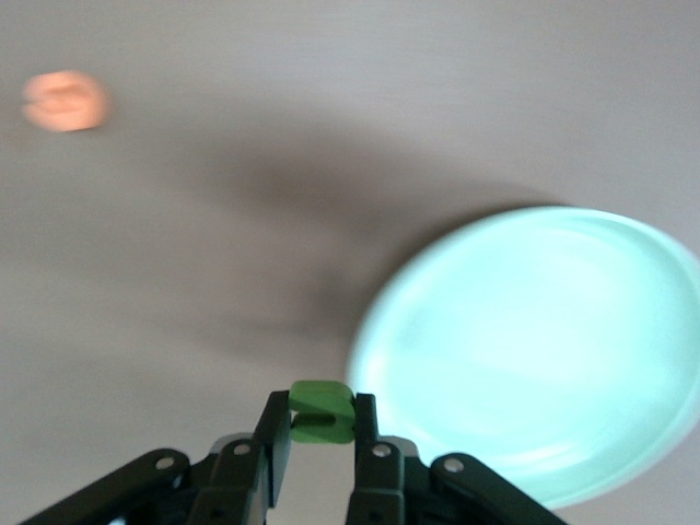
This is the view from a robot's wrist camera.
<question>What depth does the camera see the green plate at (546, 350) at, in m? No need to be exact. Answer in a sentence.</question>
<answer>The green plate at (546, 350) lies at roughly 0.25 m from the camera.</answer>
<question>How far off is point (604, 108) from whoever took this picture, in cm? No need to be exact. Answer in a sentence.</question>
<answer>Point (604, 108) is at a depth of 21 cm.</answer>
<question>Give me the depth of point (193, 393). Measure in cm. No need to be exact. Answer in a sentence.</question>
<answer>Point (193, 393) sits 26 cm from the camera.</answer>
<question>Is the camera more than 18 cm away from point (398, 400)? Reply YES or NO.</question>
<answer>YES</answer>
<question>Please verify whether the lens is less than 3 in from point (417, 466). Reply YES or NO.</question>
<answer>NO</answer>
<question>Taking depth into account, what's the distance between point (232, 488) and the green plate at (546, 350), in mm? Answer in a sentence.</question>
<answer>The real-world distance between point (232, 488) and the green plate at (546, 350) is approximately 210 mm.</answer>
